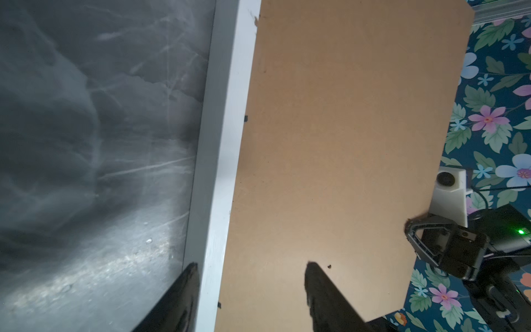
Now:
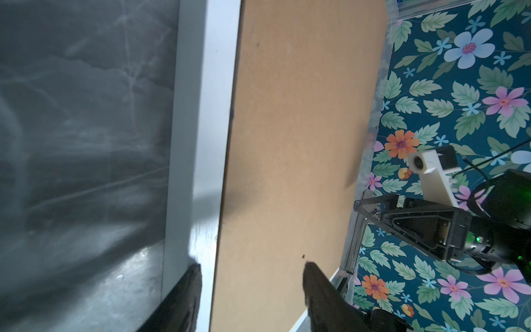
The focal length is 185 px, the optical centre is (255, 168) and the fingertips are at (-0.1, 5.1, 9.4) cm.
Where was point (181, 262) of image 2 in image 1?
[202, 230]
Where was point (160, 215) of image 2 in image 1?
[182, 195]
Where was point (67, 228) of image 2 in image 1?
[119, 196]
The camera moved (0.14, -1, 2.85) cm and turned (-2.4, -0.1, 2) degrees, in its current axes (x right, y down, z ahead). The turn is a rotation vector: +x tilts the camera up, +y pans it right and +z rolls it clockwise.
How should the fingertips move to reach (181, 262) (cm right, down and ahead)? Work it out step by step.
Same point in image 1: (202, 230)
Lens distortion: small
Without the rotation = (202, 230) rotated by (2.4, 0.1, -2) degrees = (205, 223)
Disparity in y = 223 − 262 = -39 px
Pixels from centre = 223 − 168 = 55 px
Depth = (focal length × move down − pixels from centre × move ahead) / disparity = (185 × (-1) − 55 × 2.85) / (-39) = (-185 − 156.75) / (-39) = -341.75 / (-39) = 8.8 cm
Right of the camera ≈ -3.5 cm
Down from the camera ≈ 4.2 cm
From the fingertips = (right, down, depth) − fingertips = (-3.5, 4.2, 8.8) − (-0.1, 5.1, 9.4) = (-3.4, -0.9, -0.6) cm
Between the fingers? maybe
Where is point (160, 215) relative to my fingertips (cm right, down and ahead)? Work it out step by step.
Same point in image 1: (182, 195)
Lens distortion: small
Without the rotation = (182, 195) rotated by (2.4, 0.1, -2) degrees = (184, 190)
Disparity in y = 190 − 215 = -25 px
Pixels from centre = 190 − 168 = 22 px
Depth = (focal length × move down − pixels from centre × move ahead) / disparity = (185 × (-1) − 22 × 2.85) / (-25) = (-185 − 62.7) / (-25) = -247.7 / (-25) = 9.9 cm
Right of the camera ≈ -5.1 cm
Down from the camera ≈ 2.3 cm
From the fingertips = (right, down, depth) − fingertips = (-5.1, 2.3, 9.9) − (-0.1, 5.1, 9.4) = (-5.0, -2.8, 0.5) cm
Between the fingers? no
